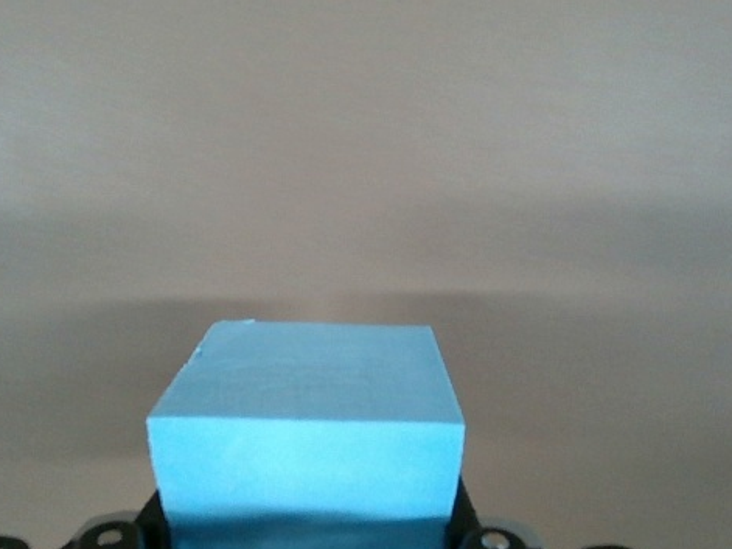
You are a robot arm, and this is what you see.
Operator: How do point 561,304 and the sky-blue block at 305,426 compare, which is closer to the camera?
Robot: The sky-blue block at 305,426.
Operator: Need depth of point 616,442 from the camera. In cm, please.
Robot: 28.8 cm.
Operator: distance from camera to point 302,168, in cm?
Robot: 26.0 cm.
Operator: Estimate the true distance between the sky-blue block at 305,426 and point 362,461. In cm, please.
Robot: 1.3 cm.
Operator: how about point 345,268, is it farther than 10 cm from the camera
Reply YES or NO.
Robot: YES.
